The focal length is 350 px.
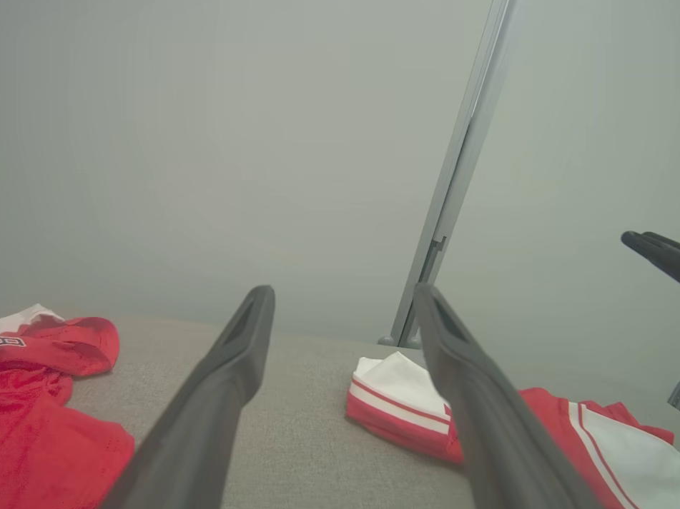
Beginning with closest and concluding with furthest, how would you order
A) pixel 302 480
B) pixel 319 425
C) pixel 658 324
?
pixel 302 480 < pixel 319 425 < pixel 658 324

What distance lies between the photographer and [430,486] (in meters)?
0.279

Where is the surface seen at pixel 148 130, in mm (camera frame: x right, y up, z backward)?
(-331, 216, -617)

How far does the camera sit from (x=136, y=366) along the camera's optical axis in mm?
350

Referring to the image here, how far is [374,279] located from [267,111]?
1.304 ft

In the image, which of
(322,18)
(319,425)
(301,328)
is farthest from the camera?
(301,328)

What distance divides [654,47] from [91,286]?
4.096 ft

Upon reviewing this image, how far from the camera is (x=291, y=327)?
767 mm

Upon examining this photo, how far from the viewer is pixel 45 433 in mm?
233

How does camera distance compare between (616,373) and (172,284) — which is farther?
(616,373)

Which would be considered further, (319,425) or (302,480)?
(319,425)

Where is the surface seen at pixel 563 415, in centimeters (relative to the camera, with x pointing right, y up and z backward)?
(24.2, -17.5, -36.0)

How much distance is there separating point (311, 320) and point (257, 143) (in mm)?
380

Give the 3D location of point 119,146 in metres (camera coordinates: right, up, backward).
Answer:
(-0.381, 0.187, -0.617)

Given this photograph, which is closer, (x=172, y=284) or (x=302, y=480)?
(x=302, y=480)

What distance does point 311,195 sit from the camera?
0.699m

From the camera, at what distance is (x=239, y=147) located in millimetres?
653

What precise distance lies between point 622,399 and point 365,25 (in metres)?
0.773

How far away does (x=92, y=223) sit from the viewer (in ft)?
2.108

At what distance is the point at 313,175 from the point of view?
69.0 cm

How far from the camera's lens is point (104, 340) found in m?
0.380

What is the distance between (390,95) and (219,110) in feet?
1.030
